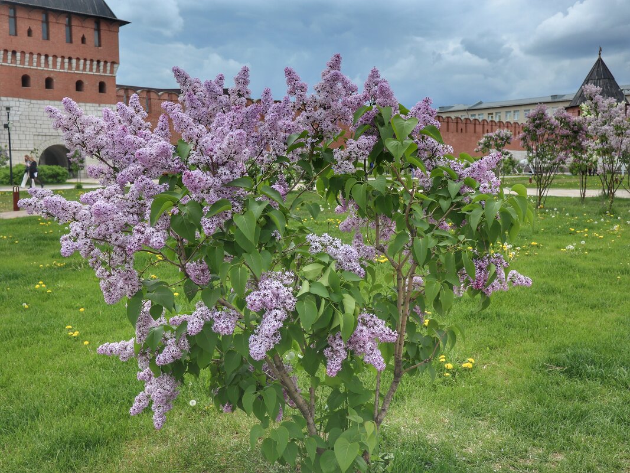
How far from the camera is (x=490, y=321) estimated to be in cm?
507

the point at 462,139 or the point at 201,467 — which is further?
the point at 462,139

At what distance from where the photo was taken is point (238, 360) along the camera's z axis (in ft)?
6.58

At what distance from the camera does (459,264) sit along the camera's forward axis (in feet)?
7.24

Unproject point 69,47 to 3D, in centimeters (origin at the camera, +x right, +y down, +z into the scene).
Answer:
(-1939, -1491, 4059)

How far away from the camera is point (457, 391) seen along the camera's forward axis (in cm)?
369

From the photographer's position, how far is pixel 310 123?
7.48ft

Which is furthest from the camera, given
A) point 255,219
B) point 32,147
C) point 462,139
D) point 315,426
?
point 462,139

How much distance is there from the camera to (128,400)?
3.62 m

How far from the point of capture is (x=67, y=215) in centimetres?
192

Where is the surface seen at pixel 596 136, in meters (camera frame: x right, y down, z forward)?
(7.66, -2.73, 14.01)

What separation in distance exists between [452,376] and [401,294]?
5.63ft

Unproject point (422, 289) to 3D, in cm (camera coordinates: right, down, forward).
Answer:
(53, 26, 254)

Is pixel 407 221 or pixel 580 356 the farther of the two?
pixel 580 356

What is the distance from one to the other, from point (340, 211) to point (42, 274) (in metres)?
6.18

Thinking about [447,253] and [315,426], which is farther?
[315,426]

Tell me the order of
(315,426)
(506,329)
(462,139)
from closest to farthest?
(315,426) → (506,329) → (462,139)

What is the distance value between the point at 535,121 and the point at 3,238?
1327 cm

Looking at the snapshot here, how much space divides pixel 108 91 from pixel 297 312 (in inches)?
1827

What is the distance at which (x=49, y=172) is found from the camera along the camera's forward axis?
104ft

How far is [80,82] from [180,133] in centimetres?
4529

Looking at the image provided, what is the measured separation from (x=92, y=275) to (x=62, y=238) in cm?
583

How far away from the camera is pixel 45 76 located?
132 ft
